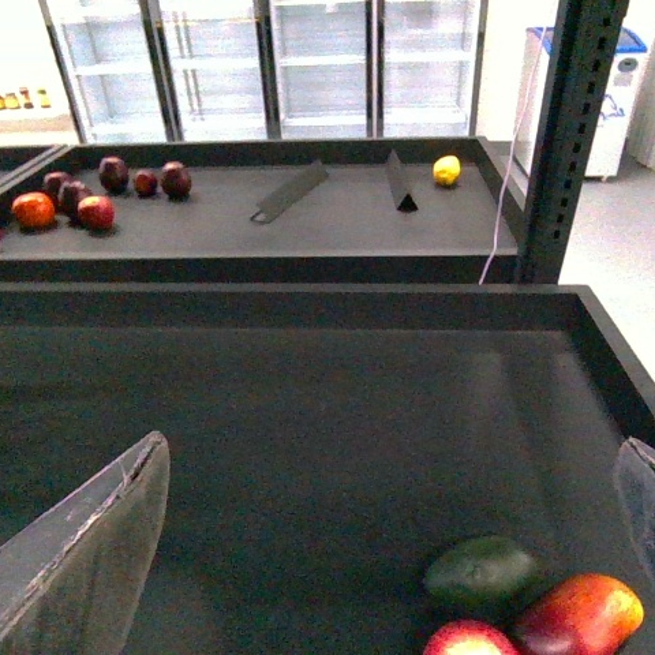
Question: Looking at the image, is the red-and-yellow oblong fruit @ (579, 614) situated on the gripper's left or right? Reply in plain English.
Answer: Horizontally, the red-and-yellow oblong fruit @ (579, 614) is offset from the gripper to the right.

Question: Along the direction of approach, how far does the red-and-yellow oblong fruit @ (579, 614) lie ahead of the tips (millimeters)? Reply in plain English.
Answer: The approach-axis offset between the TCP and the red-and-yellow oblong fruit @ (579, 614) is 177 mm.

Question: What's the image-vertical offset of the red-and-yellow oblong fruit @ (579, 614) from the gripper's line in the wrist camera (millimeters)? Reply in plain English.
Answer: In the tool frame, the up-or-down offset from the tool line to the red-and-yellow oblong fruit @ (579, 614) is 327 mm down.

